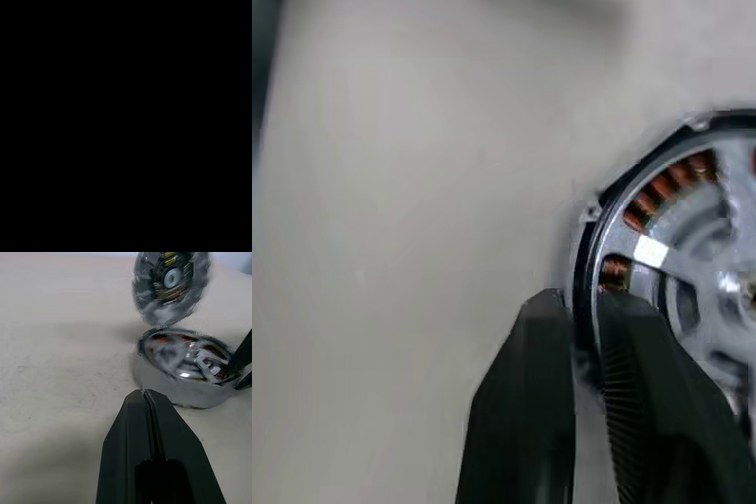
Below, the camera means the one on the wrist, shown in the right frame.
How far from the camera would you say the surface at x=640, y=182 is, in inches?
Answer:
4.2 in
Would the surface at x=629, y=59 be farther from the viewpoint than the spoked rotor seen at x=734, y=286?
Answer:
yes
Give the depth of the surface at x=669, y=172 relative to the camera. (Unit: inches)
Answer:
4.3 in
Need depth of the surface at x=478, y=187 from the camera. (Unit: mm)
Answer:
122 mm
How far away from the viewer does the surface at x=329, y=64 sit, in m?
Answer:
0.121 m
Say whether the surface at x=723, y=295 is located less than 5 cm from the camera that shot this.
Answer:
no
